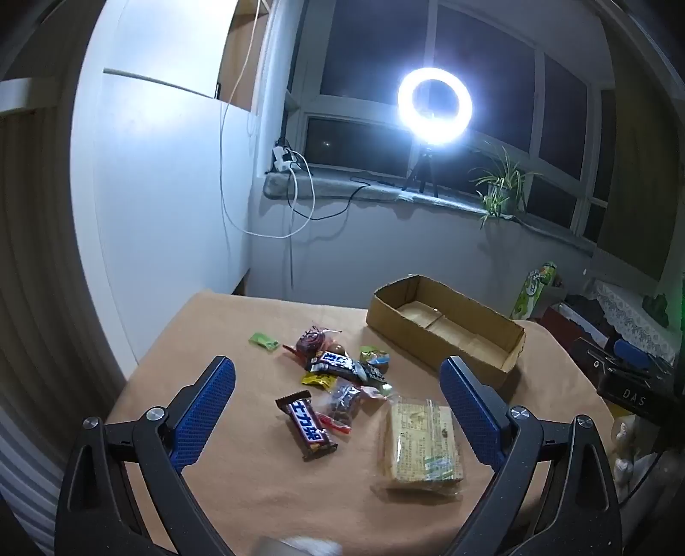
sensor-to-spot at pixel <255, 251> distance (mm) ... 867
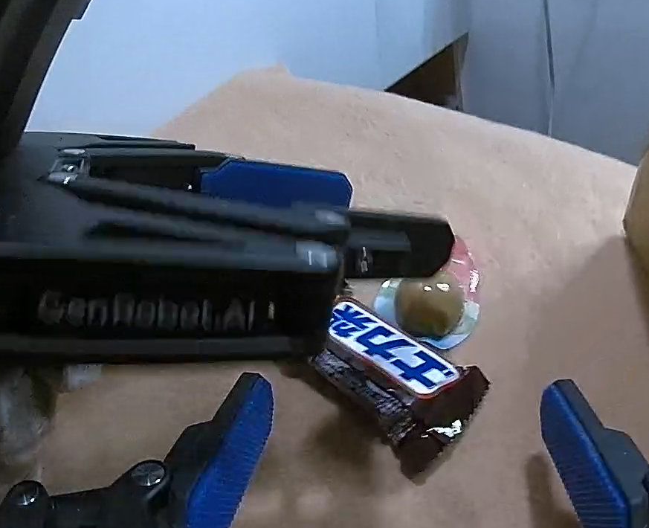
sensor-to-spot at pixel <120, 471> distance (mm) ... 162
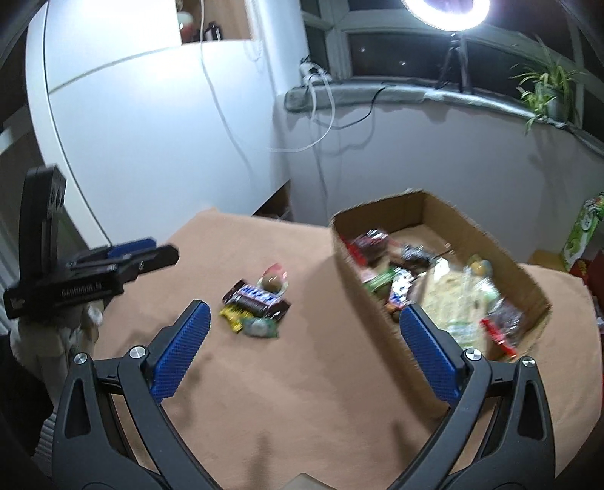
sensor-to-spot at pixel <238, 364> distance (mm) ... 217
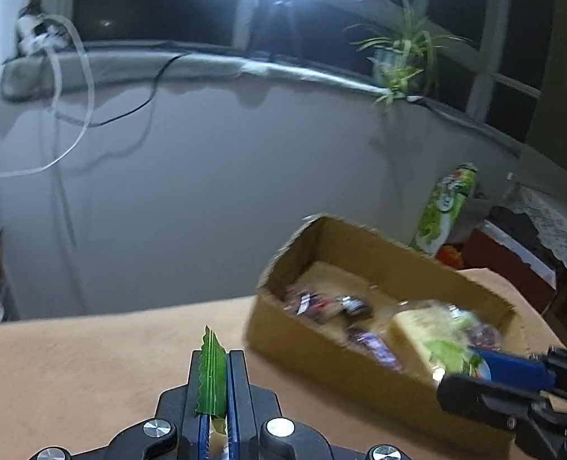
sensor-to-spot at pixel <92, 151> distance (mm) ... 532
